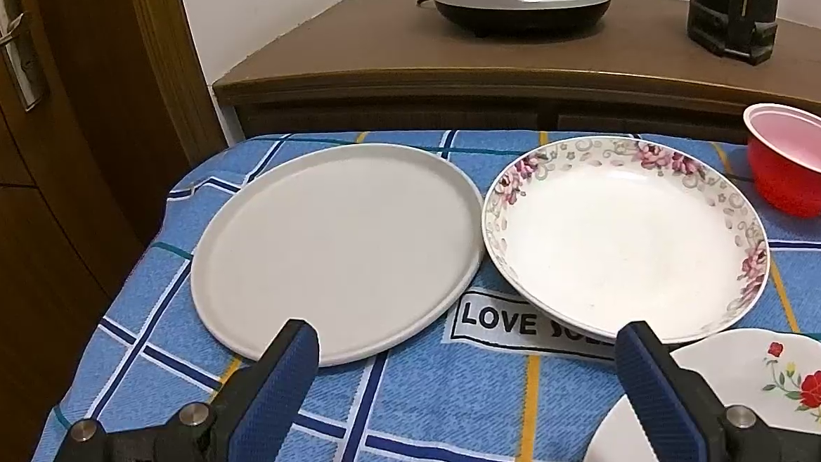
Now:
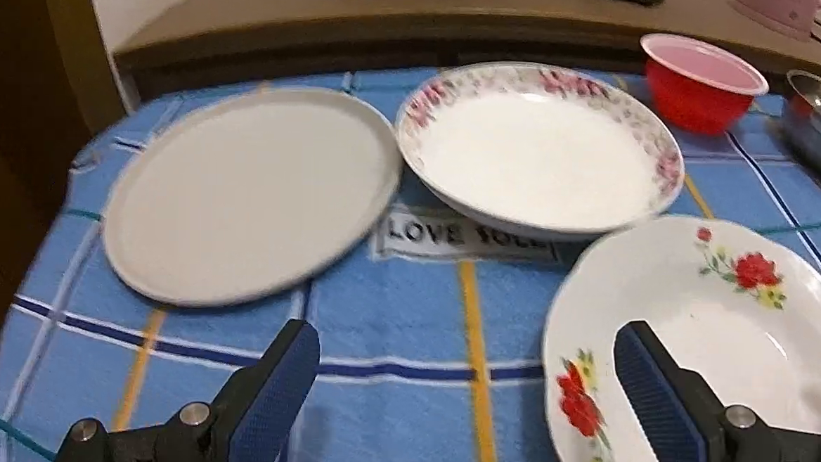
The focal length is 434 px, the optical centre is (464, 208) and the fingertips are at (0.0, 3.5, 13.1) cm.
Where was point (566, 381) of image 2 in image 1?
out of view
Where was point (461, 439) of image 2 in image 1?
out of view
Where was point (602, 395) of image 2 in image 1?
out of view
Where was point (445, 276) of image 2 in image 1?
[510, 367]
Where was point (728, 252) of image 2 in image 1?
[797, 369]
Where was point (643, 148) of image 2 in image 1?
[733, 238]
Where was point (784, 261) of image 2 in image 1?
out of view
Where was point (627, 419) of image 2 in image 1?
out of view
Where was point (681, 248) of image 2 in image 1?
[749, 363]
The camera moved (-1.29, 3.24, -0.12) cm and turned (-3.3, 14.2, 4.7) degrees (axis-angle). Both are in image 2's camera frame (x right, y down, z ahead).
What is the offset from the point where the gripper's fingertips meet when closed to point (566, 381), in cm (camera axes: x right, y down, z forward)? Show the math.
Same point in image 1: out of view, so can't triangulate
Depth by eye ≈ 13.6 cm
Right of the camera ≈ 3.5 cm
Down from the camera ≈ 5.9 cm
From the fingertips = (right, down, depth) - fingertips = (3.5, 5.9, 13.6) - (0.0, 3.5, 13.1) = (3.5, 2.4, 0.5) cm
Between the fingers? no
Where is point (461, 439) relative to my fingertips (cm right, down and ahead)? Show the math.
Same point in image 1: out of view, so can't triangulate
Depth by eye ≈ 14.4 cm
Right of the camera ≈ -0.1 cm
Down from the camera ≈ 8.5 cm
From the fingertips = (right, down, depth) - fingertips = (-0.1, 8.5, 14.4) - (0.0, 3.5, 13.1) = (-0.1, 5.0, 1.3) cm
Between the fingers? no
